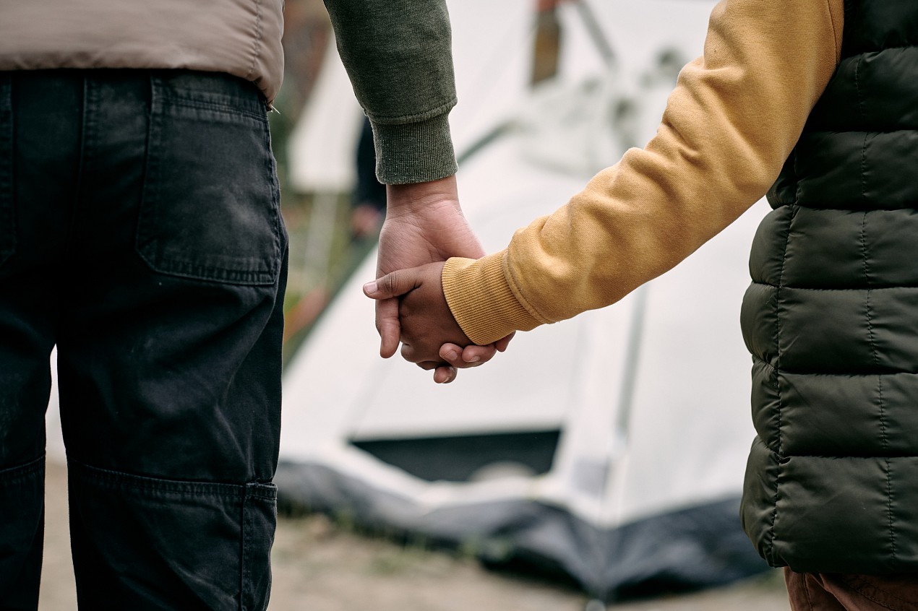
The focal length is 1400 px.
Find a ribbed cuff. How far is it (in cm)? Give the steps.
Location: (483, 299)
Edge pixels: (452, 258), (510, 332)
Span in the image = sqrt((510 - 452)^2 + (332 - 258)^2) = 94 px
Real span: about 7.8 cm
Depth = focal length * real span / span in the image = 1400 * 7.8 / 94 = 116.2 cm
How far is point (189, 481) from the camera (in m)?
0.926
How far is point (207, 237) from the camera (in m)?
0.919
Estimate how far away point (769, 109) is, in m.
1.002
